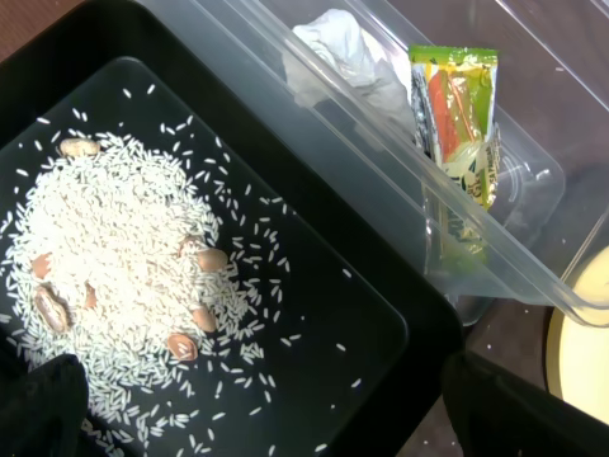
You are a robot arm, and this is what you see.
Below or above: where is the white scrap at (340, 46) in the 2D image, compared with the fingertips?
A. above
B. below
A.
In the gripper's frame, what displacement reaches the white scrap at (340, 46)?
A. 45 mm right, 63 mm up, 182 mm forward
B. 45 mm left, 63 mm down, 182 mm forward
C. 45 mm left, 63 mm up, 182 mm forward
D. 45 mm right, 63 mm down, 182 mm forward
A.
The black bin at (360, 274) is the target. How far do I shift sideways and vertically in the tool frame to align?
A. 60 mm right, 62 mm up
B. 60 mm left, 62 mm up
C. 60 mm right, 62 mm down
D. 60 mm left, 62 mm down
C.
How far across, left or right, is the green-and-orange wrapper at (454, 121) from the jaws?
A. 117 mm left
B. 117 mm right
B.
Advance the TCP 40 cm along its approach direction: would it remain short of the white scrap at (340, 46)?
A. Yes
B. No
B.
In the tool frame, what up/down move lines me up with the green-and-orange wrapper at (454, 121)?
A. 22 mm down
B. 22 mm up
B.
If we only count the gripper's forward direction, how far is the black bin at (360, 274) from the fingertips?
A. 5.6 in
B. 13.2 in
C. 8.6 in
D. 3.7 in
A.
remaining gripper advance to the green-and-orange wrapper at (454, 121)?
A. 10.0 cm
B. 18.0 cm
B.
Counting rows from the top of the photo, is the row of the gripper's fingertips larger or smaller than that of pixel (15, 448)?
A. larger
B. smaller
B.
